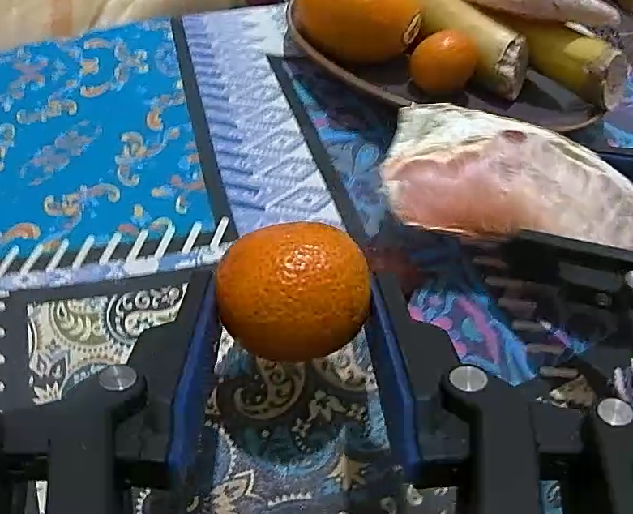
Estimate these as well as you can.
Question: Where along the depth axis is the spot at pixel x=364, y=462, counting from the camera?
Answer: 135 millimetres

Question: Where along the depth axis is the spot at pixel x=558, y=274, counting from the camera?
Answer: 148 millimetres

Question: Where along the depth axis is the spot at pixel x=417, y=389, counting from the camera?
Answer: 84 millimetres

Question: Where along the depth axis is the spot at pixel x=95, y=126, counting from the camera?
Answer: 207 millimetres

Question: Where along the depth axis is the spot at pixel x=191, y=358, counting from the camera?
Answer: 90 millimetres

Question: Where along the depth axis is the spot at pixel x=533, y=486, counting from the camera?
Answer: 61 millimetres

